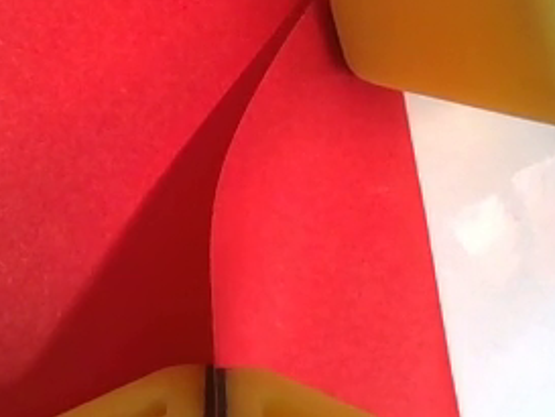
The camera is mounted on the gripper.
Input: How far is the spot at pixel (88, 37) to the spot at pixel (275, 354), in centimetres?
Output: 5 cm
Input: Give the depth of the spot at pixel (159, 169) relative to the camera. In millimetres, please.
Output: 100 mm
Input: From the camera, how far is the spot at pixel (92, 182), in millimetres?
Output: 95 mm
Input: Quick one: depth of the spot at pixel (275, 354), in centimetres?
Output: 10 cm
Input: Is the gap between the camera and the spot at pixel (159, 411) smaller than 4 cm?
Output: No
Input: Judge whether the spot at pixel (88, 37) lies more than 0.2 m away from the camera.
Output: No
